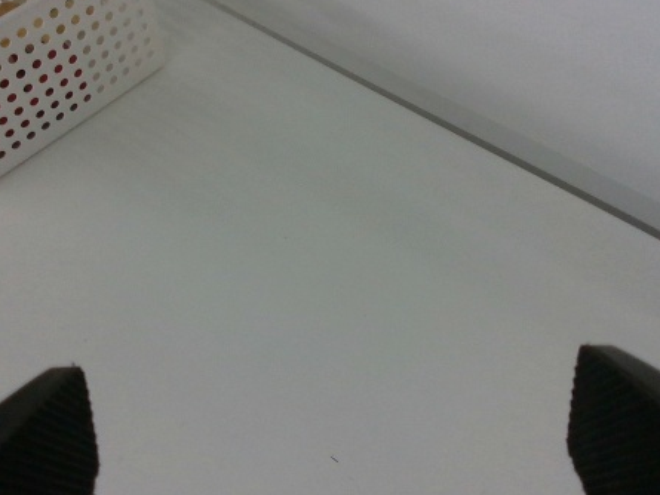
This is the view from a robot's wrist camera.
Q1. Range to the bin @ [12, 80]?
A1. Along the camera's viewing axis, the bin @ [12, 80] is 21.6 inches out.

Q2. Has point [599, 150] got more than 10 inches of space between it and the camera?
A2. yes

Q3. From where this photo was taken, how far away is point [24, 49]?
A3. The camera sees point [24, 49] at a depth of 21.2 inches.

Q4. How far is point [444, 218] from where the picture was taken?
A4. From where the picture was taken, point [444, 218] is about 22.2 inches away.

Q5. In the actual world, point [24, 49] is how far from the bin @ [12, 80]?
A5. The vector from point [24, 49] to the bin @ [12, 80] has a length of 1.1 inches.

